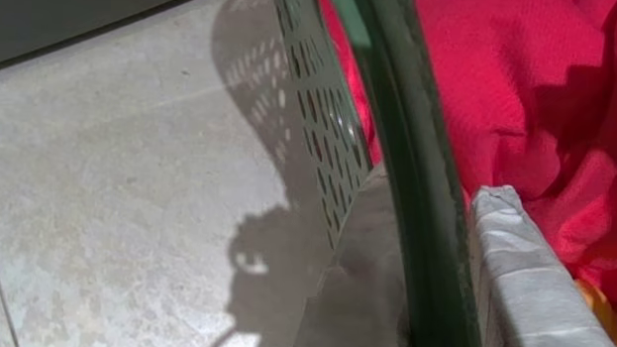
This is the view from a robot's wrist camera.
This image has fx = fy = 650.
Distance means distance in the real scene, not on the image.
Tell me the distance between the spot at pixel (46, 346) and the spot at pixel (21, 8). A rough figure will do. Use a full sentence. From the spot at pixel (46, 346) to the spot at pixel (21, 8) it is 32 centimeters.
Tell me the distance from the camera to the spot at pixel (77, 7). A rough figure will do. Use a full sentence. The distance from the camera to the spot at pixel (77, 7) is 66 centimeters.
If I'm looking through this camera, how far away is the spot at pixel (154, 341)? A rough figure will do. Use a full sentence. The camera is separated from the spot at pixel (154, 341) by 65 centimeters.
How far is the spot at pixel (21, 8) from me, looking through this camera? A rough figure will do. Use a full sentence. The spot at pixel (21, 8) lies at roughly 63 centimeters from the camera.
Checking: how far is the spot at pixel (46, 346) from my camera right now? A rough figure will do. Use a full sentence. From where the picture was taken, the spot at pixel (46, 346) is about 65 centimeters away.
Guess how far the spot at pixel (61, 83) is from the lens. A rough figure will do. Use a full sentence. The distance from the camera to the spot at pixel (61, 83) is 72 centimeters.
Distance of the spot at pixel (58, 177) from the lens? A rough figure will do. Use a full sentence. The spot at pixel (58, 177) lies at roughly 70 centimeters from the camera.
